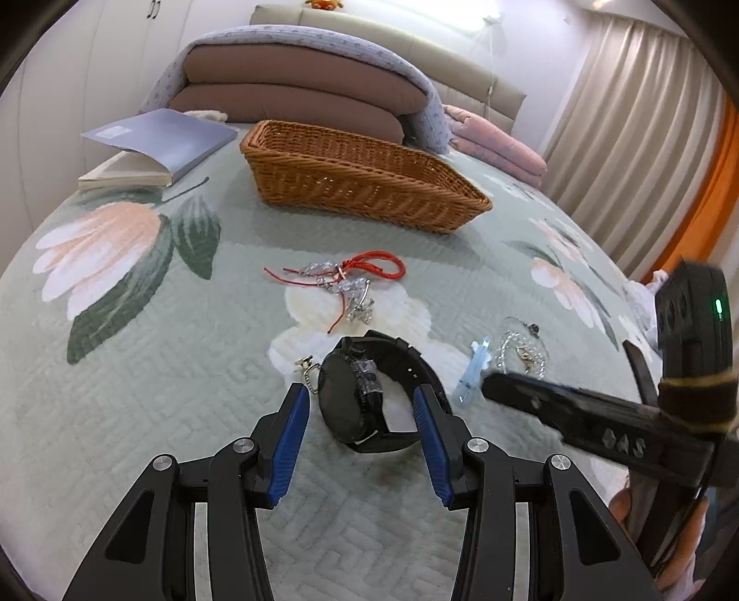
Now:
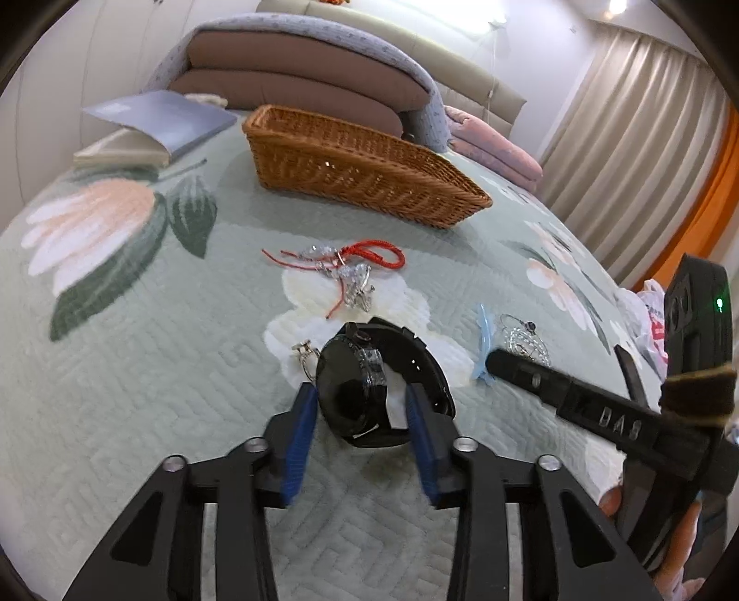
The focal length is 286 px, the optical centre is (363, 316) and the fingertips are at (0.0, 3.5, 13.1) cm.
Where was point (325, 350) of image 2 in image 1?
[325, 364]
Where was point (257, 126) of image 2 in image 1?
[254, 146]
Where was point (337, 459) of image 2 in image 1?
[339, 466]
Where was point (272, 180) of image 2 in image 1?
[273, 196]
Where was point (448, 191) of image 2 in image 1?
[447, 197]
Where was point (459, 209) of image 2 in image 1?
[459, 214]
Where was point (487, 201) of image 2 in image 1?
[487, 205]
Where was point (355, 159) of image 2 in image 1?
[352, 172]
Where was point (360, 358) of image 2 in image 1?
[355, 370]
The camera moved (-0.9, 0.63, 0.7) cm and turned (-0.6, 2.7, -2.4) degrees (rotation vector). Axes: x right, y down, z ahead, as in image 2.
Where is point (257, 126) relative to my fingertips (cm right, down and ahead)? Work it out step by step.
Match in image 1: (254, 146)
Lens distortion: too large to triangulate
Depth ≈ 21.3 cm
Right of the camera ≈ -10.0 cm
Down from the camera ≈ -17.9 cm
Offset = (right, down, depth) - fingertips = (-10.0, -17.9, 21.3) - (0.0, 3.5, 13.1) = (-10.0, -21.4, 8.2) cm
Between the fingers? no
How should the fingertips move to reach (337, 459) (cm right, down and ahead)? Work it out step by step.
Match in image 1: (339, 466)
Lens distortion: large, but it has little effect on this depth
Corrected for the turn = (339, 466) rotated by (0.6, -2.7, 2.4) degrees = (319, 462)
Disparity in x = 319 - 337 = -18 px
Pixels from centre = 319 - 363 = -44 px
Depth = (focal length · move right - pixels from centre · move ahead) / disparity = (286 · (-0.9) - (-44) · 0.7) / (-18) = (-257.4 - (-30.8)) / (-18) = -226.6 / (-18) = 12.6 cm
Right of the camera ≈ -1.3 cm
Down from the camera ≈ 6.9 cm
Offset = (right, down, depth) - fingertips = (-1.3, 6.9, 12.6) - (0.0, 3.5, 13.1) = (-1.3, 3.4, -0.5) cm
Between the fingers? no
